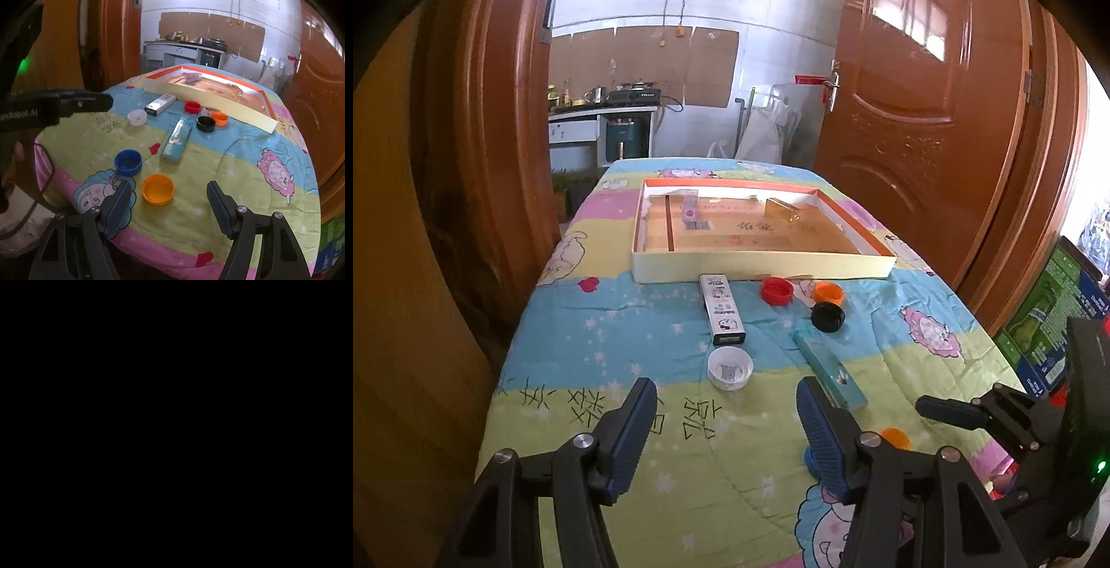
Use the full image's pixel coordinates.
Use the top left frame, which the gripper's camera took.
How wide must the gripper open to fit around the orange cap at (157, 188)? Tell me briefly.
3.0 cm wide.
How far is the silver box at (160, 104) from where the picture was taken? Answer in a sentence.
The depth is 23.0 cm.
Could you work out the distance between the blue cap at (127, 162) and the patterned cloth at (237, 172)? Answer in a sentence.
I'd say 13.1 cm.
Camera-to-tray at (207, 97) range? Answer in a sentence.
I'd say 23.3 cm.
